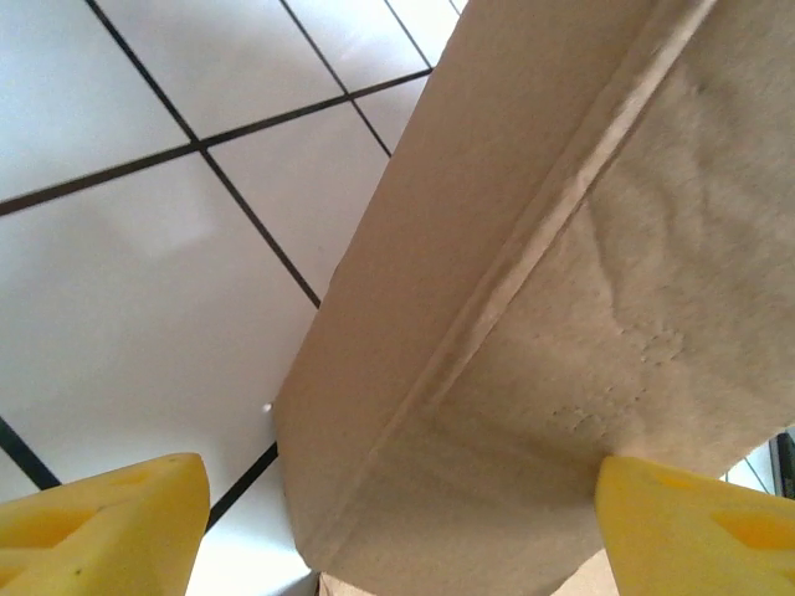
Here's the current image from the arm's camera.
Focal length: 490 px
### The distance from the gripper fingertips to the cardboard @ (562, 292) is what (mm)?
About 47 millimeters.

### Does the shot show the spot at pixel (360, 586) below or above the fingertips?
Below.

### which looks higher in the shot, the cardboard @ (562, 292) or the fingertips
The cardboard @ (562, 292).

